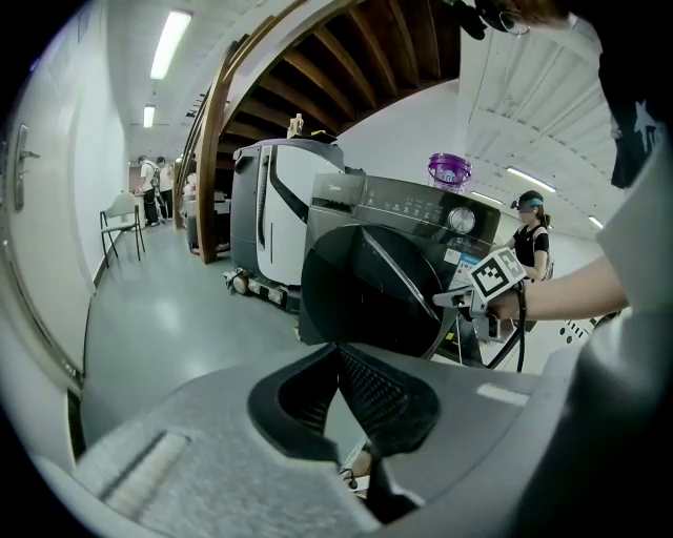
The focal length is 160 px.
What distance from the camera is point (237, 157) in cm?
78.5

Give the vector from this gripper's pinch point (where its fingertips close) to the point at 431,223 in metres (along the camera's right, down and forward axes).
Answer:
(0.242, -0.172, 0.258)

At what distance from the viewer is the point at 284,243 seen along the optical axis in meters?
0.850

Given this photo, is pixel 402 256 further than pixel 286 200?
No

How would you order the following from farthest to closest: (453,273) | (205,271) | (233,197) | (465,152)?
1. (465,152)
2. (205,271)
3. (233,197)
4. (453,273)

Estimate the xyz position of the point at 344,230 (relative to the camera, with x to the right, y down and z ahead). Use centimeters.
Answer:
(2.8, -11.5, 46.9)

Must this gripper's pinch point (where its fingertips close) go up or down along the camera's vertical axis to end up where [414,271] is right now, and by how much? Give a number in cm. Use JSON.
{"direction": "up", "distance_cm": 4.6}

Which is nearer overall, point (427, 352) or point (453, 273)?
point (453, 273)

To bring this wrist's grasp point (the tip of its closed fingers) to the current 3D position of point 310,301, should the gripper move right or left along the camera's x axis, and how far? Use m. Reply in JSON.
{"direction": "left", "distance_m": 0.107}

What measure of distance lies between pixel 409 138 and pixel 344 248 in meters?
1.784

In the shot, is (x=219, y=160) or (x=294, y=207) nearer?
(x=294, y=207)

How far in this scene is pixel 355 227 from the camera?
44.4 cm

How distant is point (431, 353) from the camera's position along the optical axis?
0.468m

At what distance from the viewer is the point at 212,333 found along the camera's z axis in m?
0.748

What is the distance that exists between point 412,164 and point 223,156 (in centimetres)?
208.5

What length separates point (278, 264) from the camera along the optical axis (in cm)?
90.1

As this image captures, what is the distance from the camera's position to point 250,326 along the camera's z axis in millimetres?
874

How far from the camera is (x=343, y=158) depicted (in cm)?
89.0

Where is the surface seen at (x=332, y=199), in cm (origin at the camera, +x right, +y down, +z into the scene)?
(-0.8, -23.5, 51.0)

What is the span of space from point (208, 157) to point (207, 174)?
0.166 meters

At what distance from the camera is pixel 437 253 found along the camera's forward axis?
37.6 centimetres

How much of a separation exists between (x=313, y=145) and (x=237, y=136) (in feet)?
4.091

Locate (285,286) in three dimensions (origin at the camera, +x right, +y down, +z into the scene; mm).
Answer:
(-313, 111, 976)

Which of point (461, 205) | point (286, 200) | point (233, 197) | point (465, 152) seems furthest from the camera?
point (465, 152)

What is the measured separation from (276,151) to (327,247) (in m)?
0.637

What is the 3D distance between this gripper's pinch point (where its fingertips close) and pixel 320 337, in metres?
0.687

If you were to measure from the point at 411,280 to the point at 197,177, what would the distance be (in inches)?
72.27
